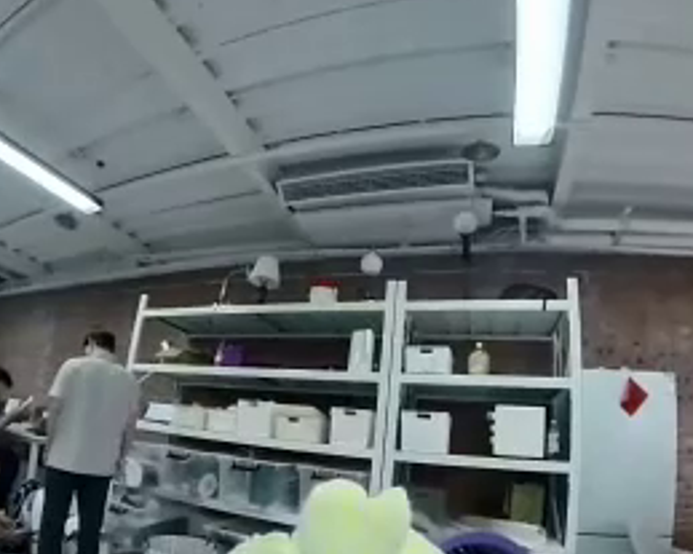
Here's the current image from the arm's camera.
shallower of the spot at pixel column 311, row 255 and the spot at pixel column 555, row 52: The spot at pixel column 555, row 52
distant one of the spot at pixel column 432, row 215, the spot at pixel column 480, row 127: The spot at pixel column 432, row 215
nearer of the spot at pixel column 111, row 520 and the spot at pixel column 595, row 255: The spot at pixel column 111, row 520
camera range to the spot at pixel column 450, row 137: 2.5 metres
